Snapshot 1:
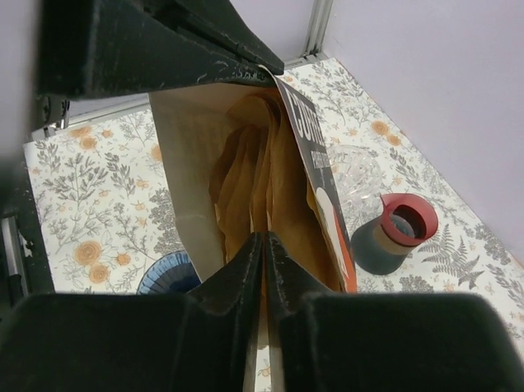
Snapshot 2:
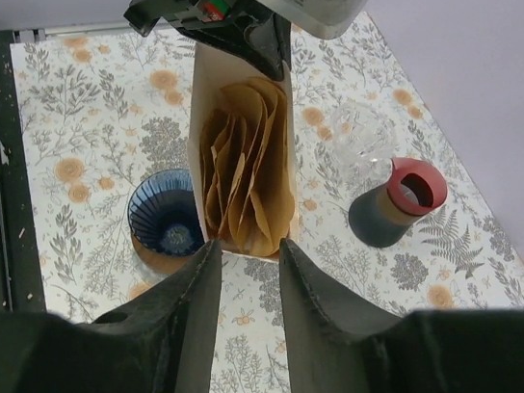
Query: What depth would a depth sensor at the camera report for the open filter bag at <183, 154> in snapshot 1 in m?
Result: The open filter bag at <183, 154> in snapshot 1 has a depth from the camera of 0.171 m.
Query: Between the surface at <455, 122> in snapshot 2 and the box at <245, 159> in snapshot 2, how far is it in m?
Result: The distance from the box at <245, 159> in snapshot 2 to the surface at <455, 122> in snapshot 2 is 0.582 m.
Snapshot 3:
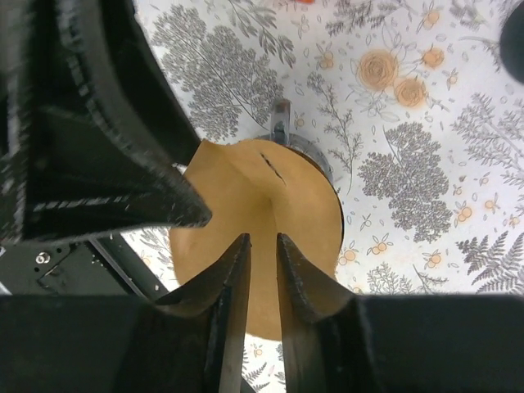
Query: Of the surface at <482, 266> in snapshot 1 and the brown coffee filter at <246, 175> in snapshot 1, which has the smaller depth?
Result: Between the surface at <482, 266> in snapshot 1 and the brown coffee filter at <246, 175> in snapshot 1, the one that comes first in depth is the brown coffee filter at <246, 175> in snapshot 1.
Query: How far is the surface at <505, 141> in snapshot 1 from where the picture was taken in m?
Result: Relative to the camera, the surface at <505, 141> in snapshot 1 sits at a depth of 0.506 m.
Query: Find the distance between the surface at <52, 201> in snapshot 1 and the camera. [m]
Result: The surface at <52, 201> in snapshot 1 lies at roughly 0.538 m from the camera.
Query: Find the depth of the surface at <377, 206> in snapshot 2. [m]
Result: Relative to the camera, the surface at <377, 206> in snapshot 2 sits at a depth of 0.531 m.
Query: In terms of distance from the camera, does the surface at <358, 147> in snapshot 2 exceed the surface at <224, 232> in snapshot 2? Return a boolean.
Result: true
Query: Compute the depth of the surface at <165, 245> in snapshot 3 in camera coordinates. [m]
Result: The surface at <165, 245> in snapshot 3 appears at a camera distance of 0.374 m.
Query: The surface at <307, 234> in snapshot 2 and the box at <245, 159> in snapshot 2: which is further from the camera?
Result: Of the pair the surface at <307, 234> in snapshot 2 and the box at <245, 159> in snapshot 2, the one farther out is the surface at <307, 234> in snapshot 2.
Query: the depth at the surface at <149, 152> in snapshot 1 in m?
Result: The range from the camera to the surface at <149, 152> in snapshot 1 is 0.606 m.
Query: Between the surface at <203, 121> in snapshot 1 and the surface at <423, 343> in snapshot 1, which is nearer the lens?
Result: Weighing the surface at <423, 343> in snapshot 1 against the surface at <203, 121> in snapshot 1 for camera distance, the nearer is the surface at <423, 343> in snapshot 1.
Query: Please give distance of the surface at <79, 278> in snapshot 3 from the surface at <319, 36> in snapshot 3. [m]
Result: The direct distance between the surface at <79, 278> in snapshot 3 and the surface at <319, 36> in snapshot 3 works out to 0.389 m.
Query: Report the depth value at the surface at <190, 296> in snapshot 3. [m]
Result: The surface at <190, 296> in snapshot 3 is at a depth of 0.076 m.
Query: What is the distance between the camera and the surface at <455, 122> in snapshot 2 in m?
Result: The surface at <455, 122> in snapshot 2 lies at roughly 0.691 m from the camera.
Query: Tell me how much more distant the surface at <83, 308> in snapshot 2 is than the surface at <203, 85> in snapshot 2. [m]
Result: Measured from the camera, the surface at <83, 308> in snapshot 2 sits behind the surface at <203, 85> in snapshot 2 by 0.204 m.
